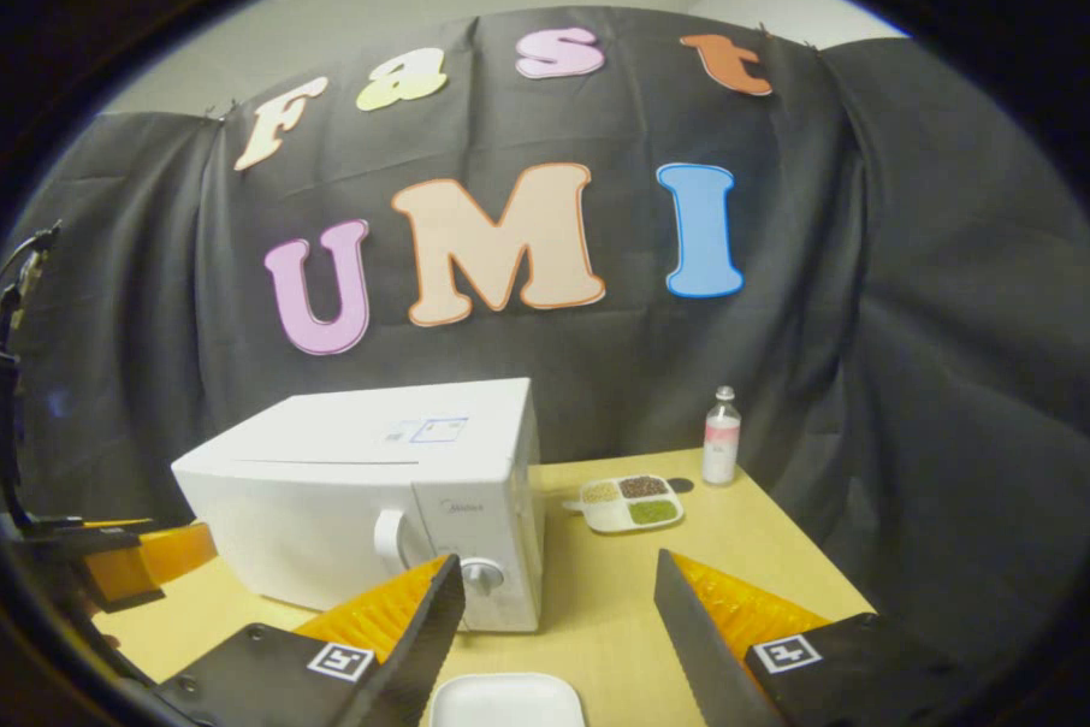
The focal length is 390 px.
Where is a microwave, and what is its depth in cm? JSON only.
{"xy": [361, 500], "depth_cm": 30.1}
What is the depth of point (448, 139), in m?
0.57
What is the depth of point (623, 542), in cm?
54.5
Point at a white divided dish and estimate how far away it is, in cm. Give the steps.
Position in the image: (629, 503)
Endpoints: (579, 510), (679, 498)
Size in the image = √((679 − 579)² + (510 − 498)²) = 101 px
Actual size ≈ 17.2 cm
Depth = focal length × actual size / size in the image = 390 × 17.2 / 101 = 66.4 cm
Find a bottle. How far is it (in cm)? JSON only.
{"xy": [721, 436], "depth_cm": 63.0}
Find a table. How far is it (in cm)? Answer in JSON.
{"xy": [770, 536], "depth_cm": 49.0}
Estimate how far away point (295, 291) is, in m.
0.68
